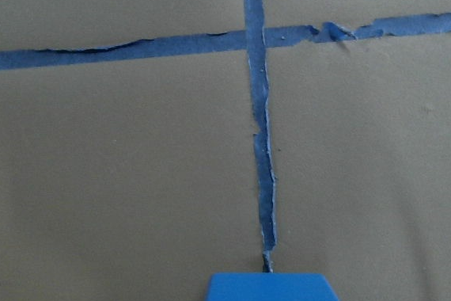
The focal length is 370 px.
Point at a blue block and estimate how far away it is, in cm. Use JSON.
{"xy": [239, 298], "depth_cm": 13.0}
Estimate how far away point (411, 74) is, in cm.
18.0
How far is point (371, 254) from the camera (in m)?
0.177
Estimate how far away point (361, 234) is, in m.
0.178
